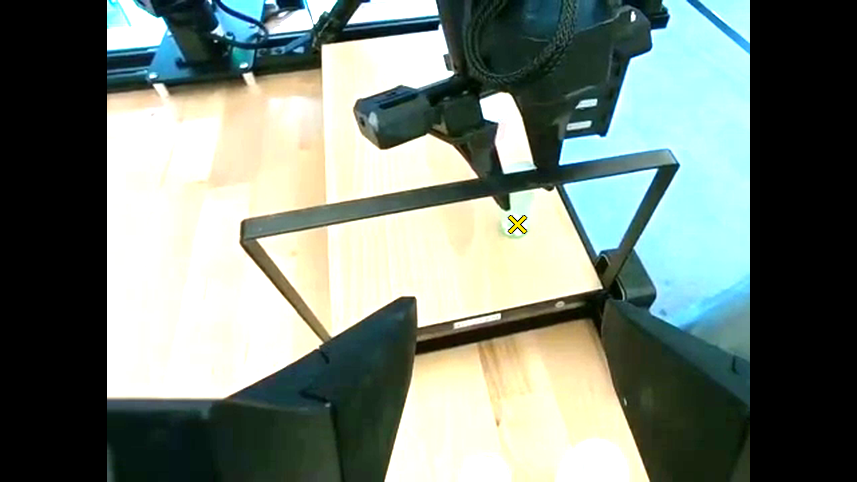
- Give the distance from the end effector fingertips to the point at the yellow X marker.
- 0.254 metres
